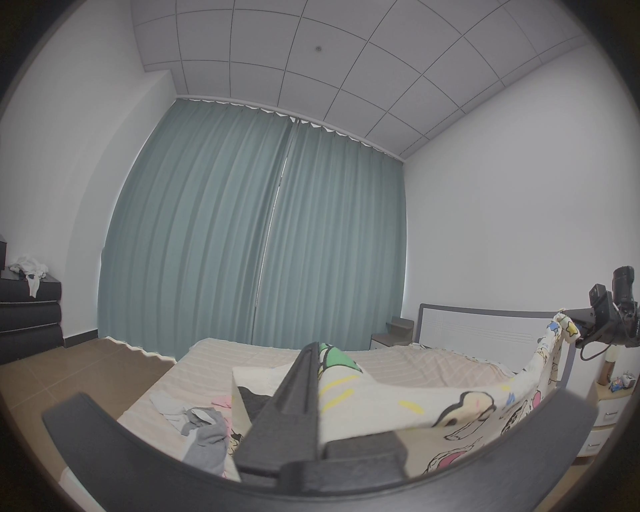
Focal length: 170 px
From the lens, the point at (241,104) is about 158.6 cm away.
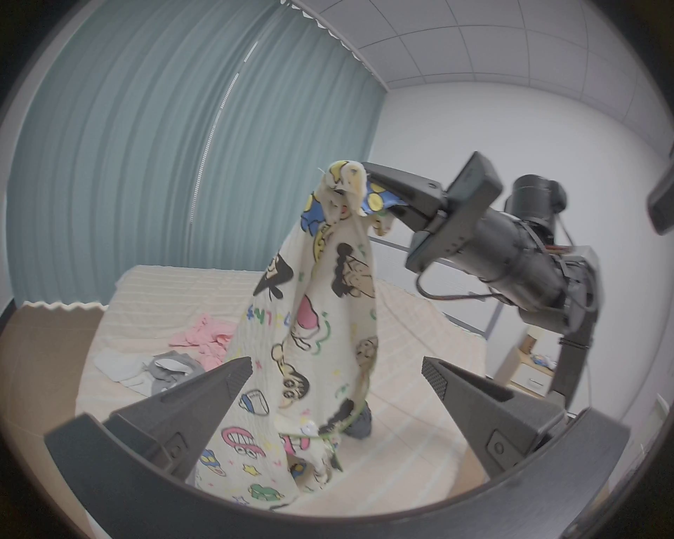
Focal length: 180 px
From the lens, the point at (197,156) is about 89.8 cm away.
